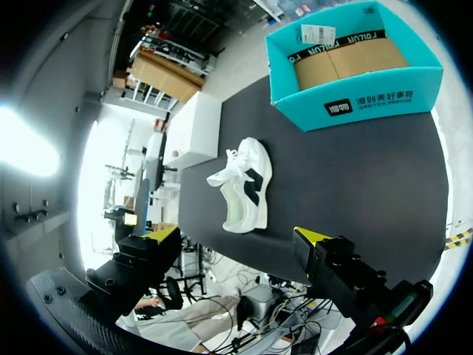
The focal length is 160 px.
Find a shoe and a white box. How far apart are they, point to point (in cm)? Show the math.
Shoe: at (247, 174), depth: about 43.5 cm
White box: at (194, 129), depth: about 61.7 cm
Gap in the image plane: about 27.7 cm
Depth gap = 61.7 - 43.5 = 18.2 cm
Distance = sqrt(gap in the image plane^2 + depth gap^2) = sqrt(27.7^2 + 18.2^2) = 33.1 cm
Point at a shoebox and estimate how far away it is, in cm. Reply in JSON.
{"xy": [349, 63], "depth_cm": 27.7}
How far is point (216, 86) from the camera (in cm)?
256.9
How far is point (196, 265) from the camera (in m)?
1.882
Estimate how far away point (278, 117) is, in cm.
47.0
